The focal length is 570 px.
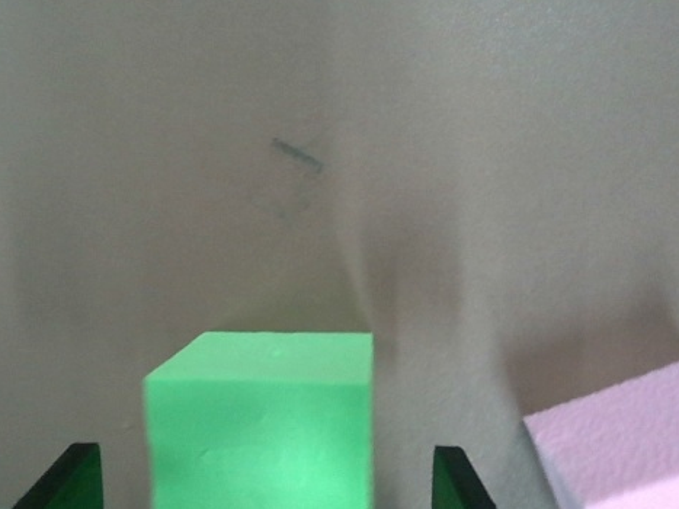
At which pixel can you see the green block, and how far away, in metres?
(262, 463), 0.146 metres

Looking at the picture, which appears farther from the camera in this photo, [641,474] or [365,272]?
[365,272]

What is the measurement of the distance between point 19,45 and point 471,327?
19.4 centimetres

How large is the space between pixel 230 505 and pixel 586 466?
0.325 ft

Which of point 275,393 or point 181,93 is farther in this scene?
point 181,93

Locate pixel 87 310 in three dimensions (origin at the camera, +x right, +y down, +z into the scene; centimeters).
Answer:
(-9.6, 2.1, 20.7)

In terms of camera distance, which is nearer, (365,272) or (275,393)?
(275,393)

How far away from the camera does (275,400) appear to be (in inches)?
5.72

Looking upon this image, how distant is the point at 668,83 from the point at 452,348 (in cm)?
11.1

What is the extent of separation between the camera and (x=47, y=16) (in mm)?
200

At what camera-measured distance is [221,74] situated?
0.649 ft

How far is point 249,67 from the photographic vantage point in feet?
0.65

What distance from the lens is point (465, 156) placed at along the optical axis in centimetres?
19.5

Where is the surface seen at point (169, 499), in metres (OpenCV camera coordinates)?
(-0.046, 0.067, 0.149)

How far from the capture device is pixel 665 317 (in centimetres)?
19.5

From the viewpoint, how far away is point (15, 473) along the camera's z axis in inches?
8.44

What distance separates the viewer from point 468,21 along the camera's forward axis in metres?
0.19

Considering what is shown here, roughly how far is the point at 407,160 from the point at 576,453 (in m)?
0.10
